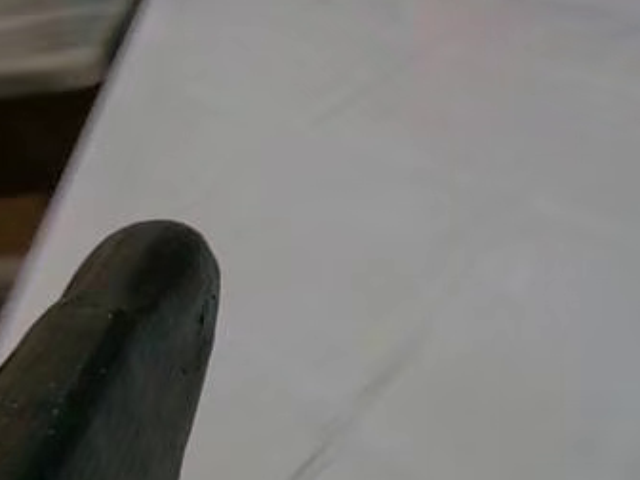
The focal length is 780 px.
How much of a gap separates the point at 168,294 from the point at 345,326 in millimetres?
137

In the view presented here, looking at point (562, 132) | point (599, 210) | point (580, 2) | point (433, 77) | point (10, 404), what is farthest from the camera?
point (580, 2)

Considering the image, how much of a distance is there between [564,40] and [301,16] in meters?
0.162

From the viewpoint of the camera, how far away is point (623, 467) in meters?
0.168

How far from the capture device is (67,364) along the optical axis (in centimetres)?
7.1

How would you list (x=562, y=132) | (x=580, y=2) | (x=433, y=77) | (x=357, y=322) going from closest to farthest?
(x=357, y=322) → (x=562, y=132) → (x=433, y=77) → (x=580, y=2)

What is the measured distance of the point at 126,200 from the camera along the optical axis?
300mm

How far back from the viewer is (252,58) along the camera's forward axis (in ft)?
1.361

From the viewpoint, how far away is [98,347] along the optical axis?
73mm

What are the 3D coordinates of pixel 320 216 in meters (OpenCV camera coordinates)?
(0.001, -0.008, 0.272)

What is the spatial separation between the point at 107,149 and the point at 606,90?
219mm

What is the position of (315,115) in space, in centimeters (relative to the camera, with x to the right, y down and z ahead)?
(-0.2, -5.6, 34.5)

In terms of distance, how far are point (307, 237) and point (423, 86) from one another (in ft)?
0.430

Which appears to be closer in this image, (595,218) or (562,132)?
(595,218)

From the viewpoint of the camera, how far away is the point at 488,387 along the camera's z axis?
194 mm

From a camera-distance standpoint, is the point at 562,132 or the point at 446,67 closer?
the point at 562,132

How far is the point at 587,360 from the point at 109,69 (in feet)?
1.142

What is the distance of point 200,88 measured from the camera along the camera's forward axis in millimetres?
386

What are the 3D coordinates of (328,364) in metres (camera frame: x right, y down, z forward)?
(0.003, 0.033, 0.208)

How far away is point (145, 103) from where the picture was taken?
1.241 ft

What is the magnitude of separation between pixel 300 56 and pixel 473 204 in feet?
0.586

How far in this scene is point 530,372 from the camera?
0.646 ft

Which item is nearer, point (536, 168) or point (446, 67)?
point (536, 168)
